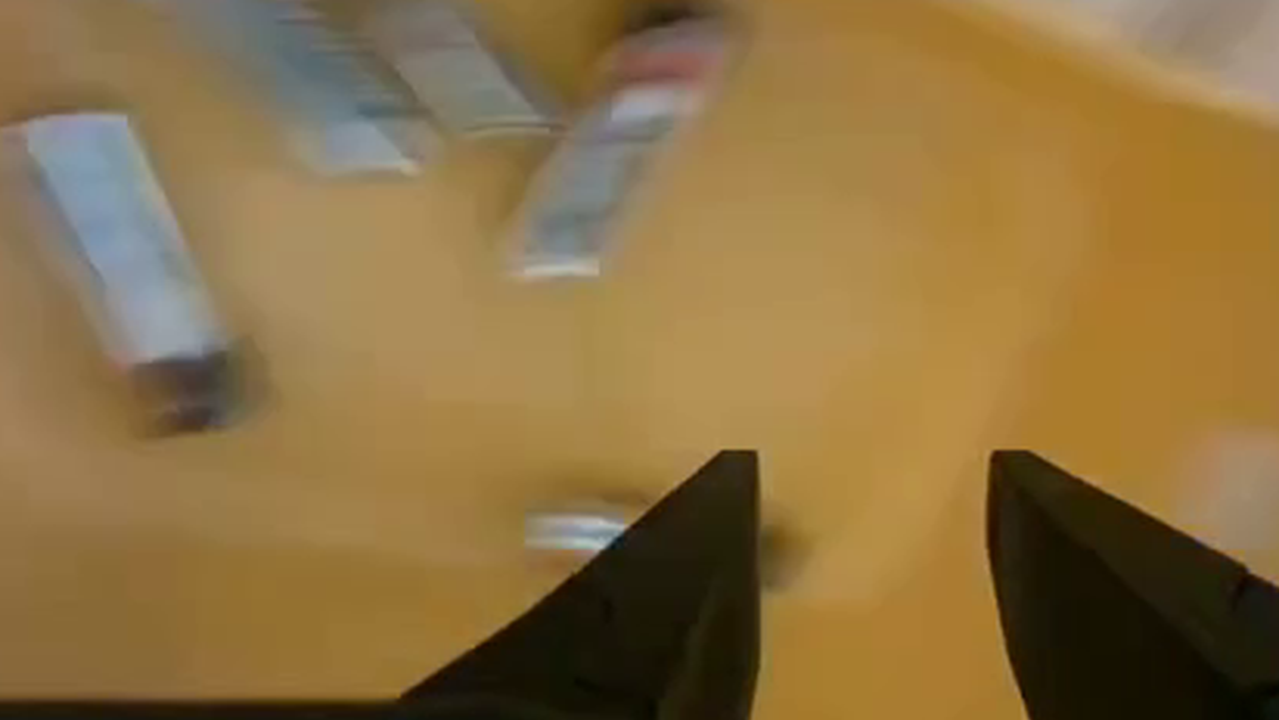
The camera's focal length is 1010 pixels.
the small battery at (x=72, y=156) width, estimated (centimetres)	1.8
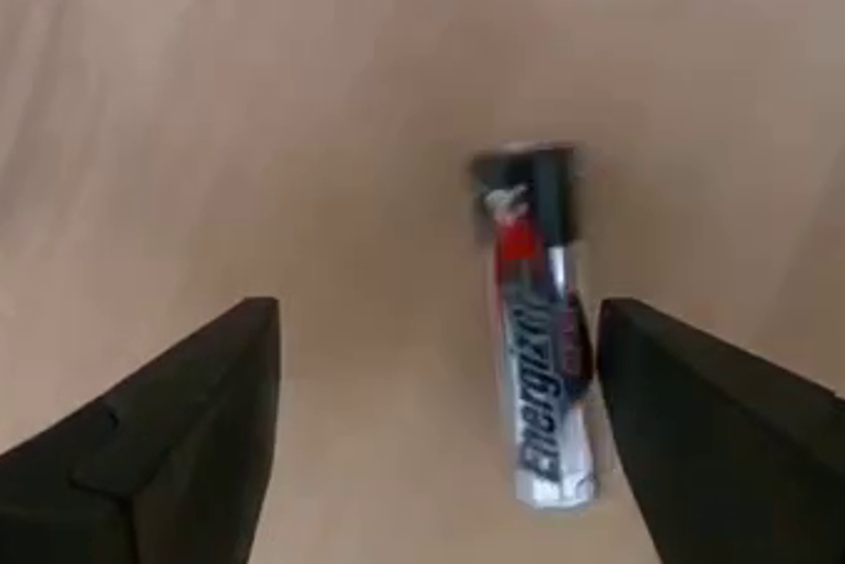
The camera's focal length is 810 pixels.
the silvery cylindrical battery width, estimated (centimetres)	1.2
